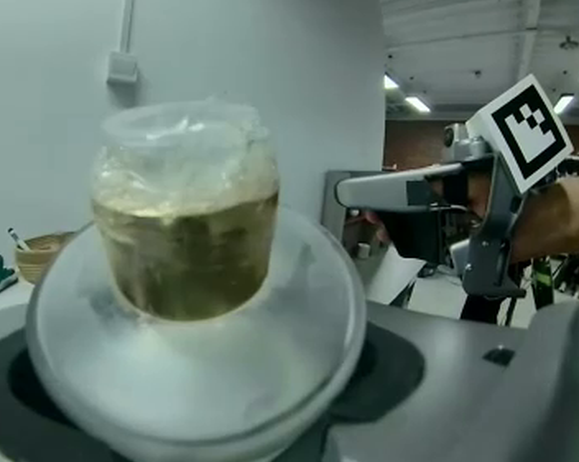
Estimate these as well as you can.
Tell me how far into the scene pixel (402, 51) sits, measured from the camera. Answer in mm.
Its depth is about 2912 millimetres.
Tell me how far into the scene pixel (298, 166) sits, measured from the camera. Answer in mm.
Its depth is about 1233 millimetres.
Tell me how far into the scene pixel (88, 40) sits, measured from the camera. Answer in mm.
Its depth is about 397 millimetres.
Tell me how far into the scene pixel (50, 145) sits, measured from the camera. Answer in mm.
Its depth is about 425 millimetres.
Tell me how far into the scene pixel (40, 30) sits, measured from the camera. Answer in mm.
Its depth is about 285 millimetres.
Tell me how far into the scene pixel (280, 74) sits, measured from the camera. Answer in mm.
Its depth is about 992 millimetres.
